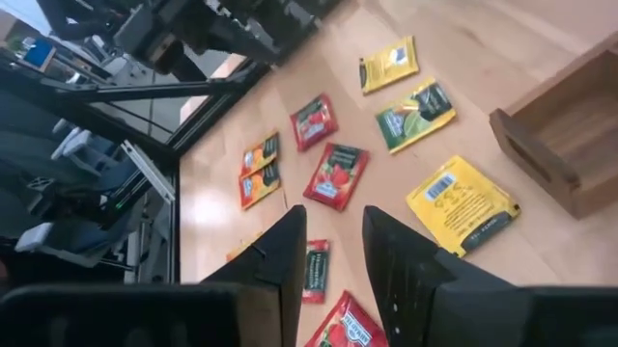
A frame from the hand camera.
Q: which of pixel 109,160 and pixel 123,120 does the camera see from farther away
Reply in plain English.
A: It would be pixel 109,160.
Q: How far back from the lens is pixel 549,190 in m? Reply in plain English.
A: Its depth is about 0.224m.
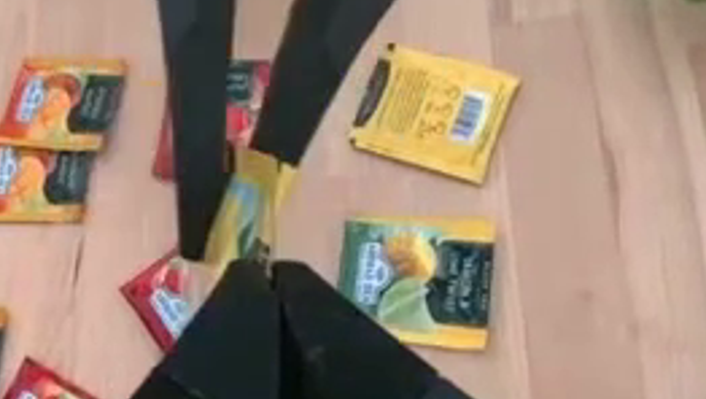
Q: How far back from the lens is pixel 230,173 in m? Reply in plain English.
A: Its depth is about 0.151m.
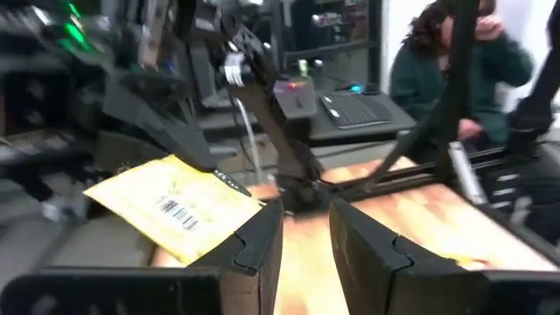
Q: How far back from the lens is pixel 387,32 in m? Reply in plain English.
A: Its depth is about 2.768m.
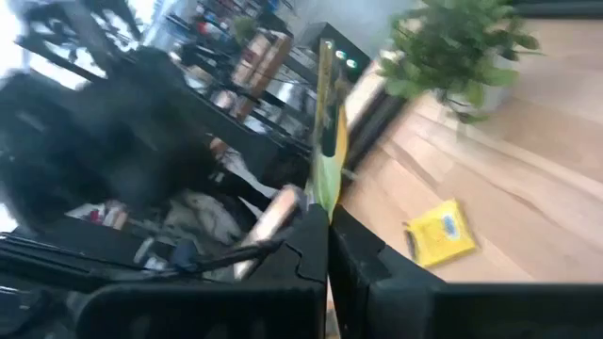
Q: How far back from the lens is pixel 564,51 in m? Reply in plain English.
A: Its depth is about 0.323m.
